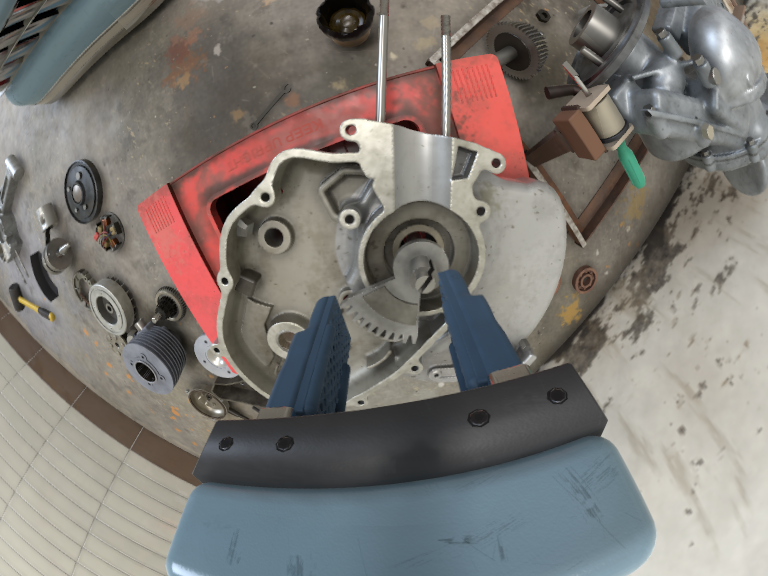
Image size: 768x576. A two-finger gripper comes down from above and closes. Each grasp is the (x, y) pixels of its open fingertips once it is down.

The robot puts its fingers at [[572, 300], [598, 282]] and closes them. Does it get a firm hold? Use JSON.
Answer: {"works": false, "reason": "slips"}

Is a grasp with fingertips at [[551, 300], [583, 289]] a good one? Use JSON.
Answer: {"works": false, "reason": "finger_hits_object"}

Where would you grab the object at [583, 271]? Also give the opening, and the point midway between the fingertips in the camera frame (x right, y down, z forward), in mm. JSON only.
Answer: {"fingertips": [[572, 293], [594, 262]], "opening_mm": 82, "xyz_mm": [418, -20, 539]}

